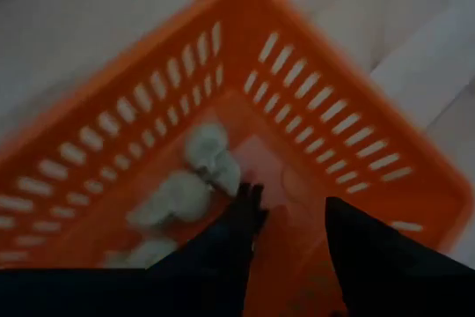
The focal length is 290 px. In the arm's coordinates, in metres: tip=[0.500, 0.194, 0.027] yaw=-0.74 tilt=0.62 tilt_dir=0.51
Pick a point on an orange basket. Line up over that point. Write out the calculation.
Orange basket: pixel (237, 67)
Going straight down, the gripper lands at: (271, 212)
Gap right in the image: about -0.020 m
Gap up in the image: about 0.062 m
Image right, in the arm's axes = (cos(yaw), sin(yaw)) = (cos(-0.74), sin(-0.74)) = (0.738, -0.674)
Image up, in the arm's axes = (-sin(yaw), cos(yaw)) = (0.674, 0.738)
Move = gap right * image right + gap up * image up = -0.020 * (0.738, -0.674) + 0.062 * (0.674, 0.738) = (0.027, 0.059) m
New position = tip + move = (0.500, 0.194) + (0.027, 0.059) = (0.527, 0.253) m
Length of the move = sqrt(0.027^2 + 0.059^2) = 0.065 m
Lined up before moving (within 0.02 m)? 0.065 >= 0.02, so no
